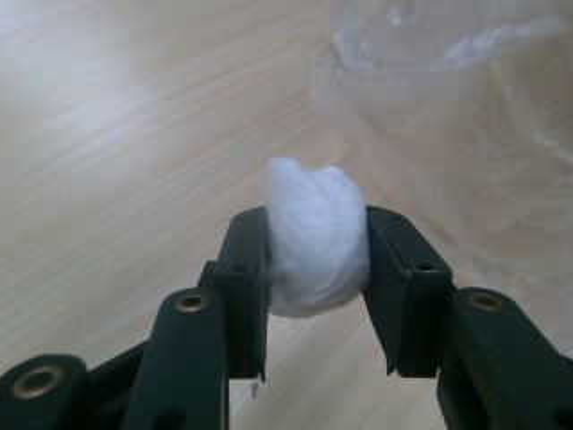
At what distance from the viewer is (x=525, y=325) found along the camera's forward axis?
0.07 meters

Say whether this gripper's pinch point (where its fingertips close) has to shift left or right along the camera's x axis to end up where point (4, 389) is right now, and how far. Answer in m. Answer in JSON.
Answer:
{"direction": "left", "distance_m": 0.046}

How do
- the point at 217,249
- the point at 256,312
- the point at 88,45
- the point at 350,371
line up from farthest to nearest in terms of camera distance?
the point at 88,45 → the point at 217,249 → the point at 350,371 → the point at 256,312

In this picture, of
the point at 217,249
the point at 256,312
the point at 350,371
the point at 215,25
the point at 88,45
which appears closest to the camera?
the point at 256,312

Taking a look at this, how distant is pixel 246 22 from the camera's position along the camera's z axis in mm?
330

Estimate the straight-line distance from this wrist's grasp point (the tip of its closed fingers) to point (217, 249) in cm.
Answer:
9.0

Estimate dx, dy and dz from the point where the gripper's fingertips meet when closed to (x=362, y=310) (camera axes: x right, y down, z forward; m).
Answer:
(0.028, 0.037, 0.068)

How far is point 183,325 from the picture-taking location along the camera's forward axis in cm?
6.4

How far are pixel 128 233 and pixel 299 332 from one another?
3.83 inches

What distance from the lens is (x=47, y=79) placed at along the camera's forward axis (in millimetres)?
256

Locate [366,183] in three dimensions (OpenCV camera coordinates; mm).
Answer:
(47, -19, 231)

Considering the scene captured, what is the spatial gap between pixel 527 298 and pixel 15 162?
0.28 meters

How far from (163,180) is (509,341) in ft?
0.62

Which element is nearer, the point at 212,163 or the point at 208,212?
the point at 208,212

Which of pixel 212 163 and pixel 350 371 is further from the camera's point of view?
pixel 212 163

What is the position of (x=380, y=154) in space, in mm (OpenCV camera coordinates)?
(59, -38, 248)

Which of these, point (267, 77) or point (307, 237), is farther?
point (267, 77)

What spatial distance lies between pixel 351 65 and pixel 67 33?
21.9 cm

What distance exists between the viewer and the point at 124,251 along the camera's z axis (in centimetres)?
18.6

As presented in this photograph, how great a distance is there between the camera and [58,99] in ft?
0.81

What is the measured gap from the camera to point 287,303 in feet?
0.32

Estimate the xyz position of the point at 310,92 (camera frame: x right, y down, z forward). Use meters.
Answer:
(0.017, -0.088, 0.280)

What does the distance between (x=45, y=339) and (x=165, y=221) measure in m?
0.07

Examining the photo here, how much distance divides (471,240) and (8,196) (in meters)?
0.25

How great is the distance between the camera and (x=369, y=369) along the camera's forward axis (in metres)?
0.17

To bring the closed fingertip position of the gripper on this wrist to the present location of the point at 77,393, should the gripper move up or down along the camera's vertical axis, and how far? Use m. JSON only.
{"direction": "down", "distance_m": 0.018}

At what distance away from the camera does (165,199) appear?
0.682ft
